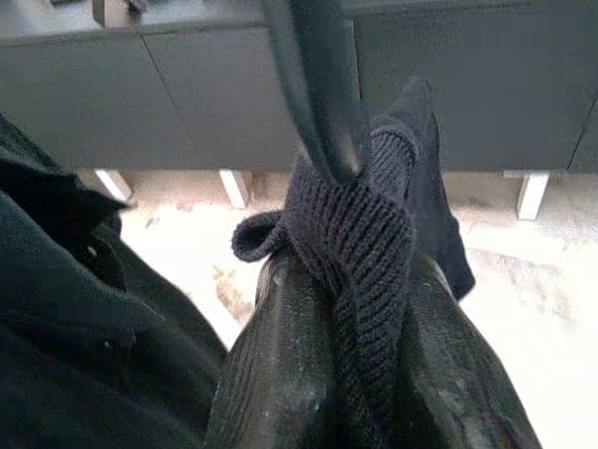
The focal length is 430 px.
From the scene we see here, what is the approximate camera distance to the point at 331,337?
0.197ft

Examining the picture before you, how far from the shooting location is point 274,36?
6.2 cm

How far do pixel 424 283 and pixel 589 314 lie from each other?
2.925 feet

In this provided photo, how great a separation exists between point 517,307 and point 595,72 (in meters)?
0.438

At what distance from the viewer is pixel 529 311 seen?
0.798 metres

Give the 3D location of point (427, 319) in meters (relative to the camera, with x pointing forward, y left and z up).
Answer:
(0.061, -0.019, -0.014)

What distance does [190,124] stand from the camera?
862 mm

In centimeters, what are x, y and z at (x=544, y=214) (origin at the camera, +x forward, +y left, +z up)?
(91.7, -54.5, 2.1)

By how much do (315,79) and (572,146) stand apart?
78.4 cm

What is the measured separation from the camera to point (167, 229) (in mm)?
1121

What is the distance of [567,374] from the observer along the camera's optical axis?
0.716 metres

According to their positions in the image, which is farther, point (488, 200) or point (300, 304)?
point (488, 200)

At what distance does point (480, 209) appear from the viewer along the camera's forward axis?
3.161 ft

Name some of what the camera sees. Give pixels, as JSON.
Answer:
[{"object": "dark hanger", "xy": [314, 76]}]

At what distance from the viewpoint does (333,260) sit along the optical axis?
0.206ft

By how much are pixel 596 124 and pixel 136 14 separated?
77.2 centimetres

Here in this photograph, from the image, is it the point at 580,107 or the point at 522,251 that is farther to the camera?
the point at 522,251

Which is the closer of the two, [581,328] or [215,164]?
[581,328]
